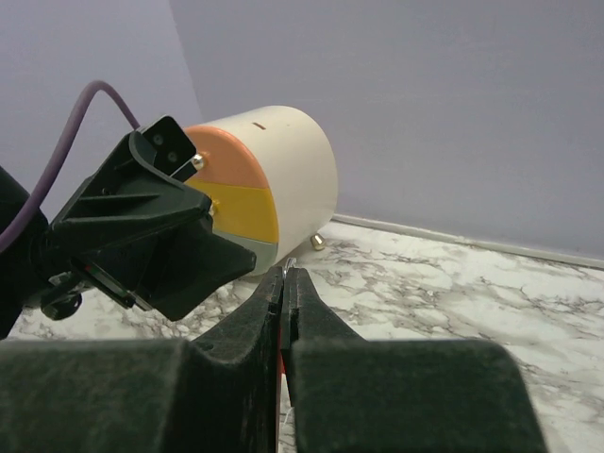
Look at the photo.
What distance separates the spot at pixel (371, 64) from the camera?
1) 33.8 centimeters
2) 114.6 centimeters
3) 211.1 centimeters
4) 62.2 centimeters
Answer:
4) 62.2 centimeters
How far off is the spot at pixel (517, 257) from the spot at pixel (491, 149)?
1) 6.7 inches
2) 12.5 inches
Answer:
1) 6.7 inches
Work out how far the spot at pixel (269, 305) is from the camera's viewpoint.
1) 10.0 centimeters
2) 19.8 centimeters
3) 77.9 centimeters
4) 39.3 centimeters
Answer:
1) 10.0 centimeters
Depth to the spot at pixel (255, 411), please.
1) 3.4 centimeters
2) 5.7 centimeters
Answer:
2) 5.7 centimeters
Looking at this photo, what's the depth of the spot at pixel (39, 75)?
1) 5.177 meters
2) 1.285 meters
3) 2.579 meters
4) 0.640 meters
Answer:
4) 0.640 meters
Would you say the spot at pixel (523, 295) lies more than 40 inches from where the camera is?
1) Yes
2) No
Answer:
2) No
